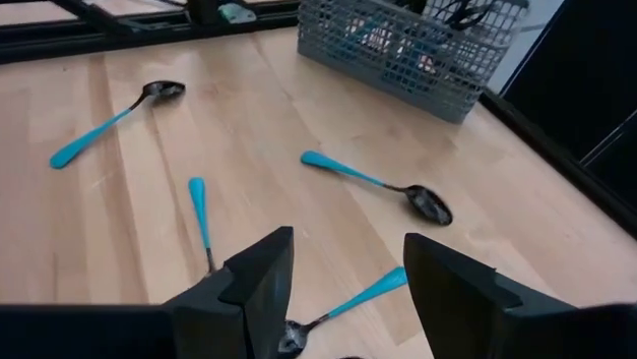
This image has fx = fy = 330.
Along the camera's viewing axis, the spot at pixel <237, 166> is 40.6 cm out.
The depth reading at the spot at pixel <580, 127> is 127.5 cm.
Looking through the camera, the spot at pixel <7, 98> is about 43.6 cm away.
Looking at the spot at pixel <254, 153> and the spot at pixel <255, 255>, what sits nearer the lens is the spot at pixel <255, 255>.
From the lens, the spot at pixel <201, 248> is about 33.4 cm away.
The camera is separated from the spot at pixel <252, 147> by 42.8 cm.
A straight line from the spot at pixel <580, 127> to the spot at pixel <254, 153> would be 141.2 cm long.
